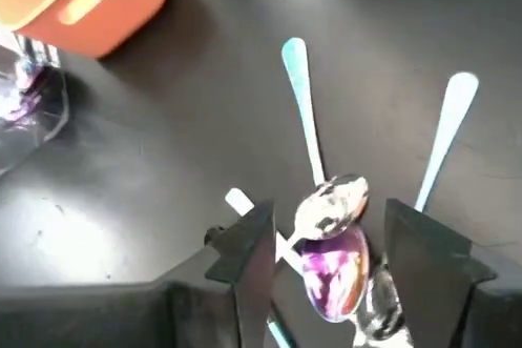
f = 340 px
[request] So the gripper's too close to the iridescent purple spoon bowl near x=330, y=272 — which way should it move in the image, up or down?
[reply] Up.
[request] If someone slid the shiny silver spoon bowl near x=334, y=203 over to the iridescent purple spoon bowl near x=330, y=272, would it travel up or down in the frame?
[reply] Down.
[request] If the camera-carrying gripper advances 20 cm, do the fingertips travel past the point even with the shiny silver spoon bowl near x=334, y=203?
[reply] Yes.
